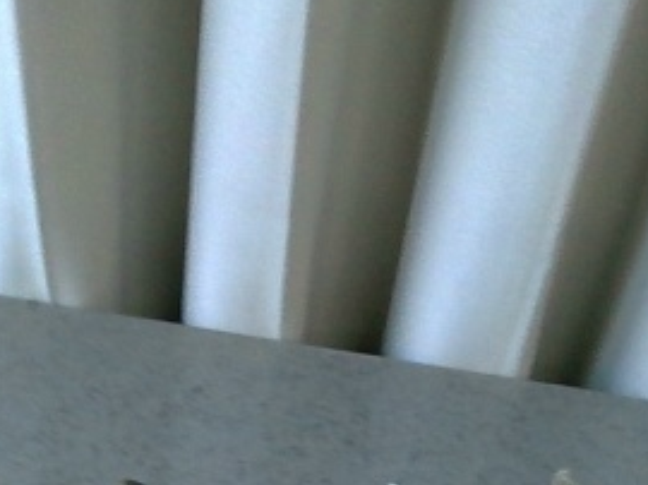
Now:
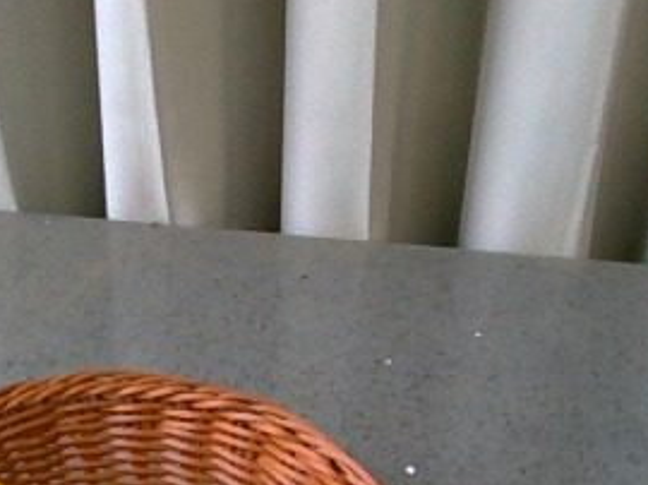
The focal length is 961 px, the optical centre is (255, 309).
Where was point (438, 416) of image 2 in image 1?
out of view
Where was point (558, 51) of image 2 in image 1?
[512, 155]
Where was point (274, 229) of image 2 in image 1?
[173, 318]
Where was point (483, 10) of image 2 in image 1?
[429, 94]
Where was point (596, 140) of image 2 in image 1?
[549, 256]
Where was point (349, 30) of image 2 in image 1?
[266, 108]
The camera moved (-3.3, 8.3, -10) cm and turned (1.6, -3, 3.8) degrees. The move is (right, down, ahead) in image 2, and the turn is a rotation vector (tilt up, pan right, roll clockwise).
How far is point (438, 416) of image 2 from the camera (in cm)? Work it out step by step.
Same point in image 1: out of view, so can't triangulate
Estimated depth ~ 51.4 cm
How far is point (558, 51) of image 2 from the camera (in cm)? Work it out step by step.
Same point in image 1: (512, 155)
Lens distortion: small
Without the rotation = (512, 155) rotated by (-1.6, 3, -3.8) degrees = (555, 162)
Shift in y = 162 - 51 = 111 px
Pixels from centre = 162 - 309 = -147 px
Depth = (focal length * move down - pixels from centre * move ahead) / shift = (961 * 8.3 - (-147) * (-10)) / 111 = (7976.3 - 1470) / 111 = 6506.3 / 111 = 58.6 cm
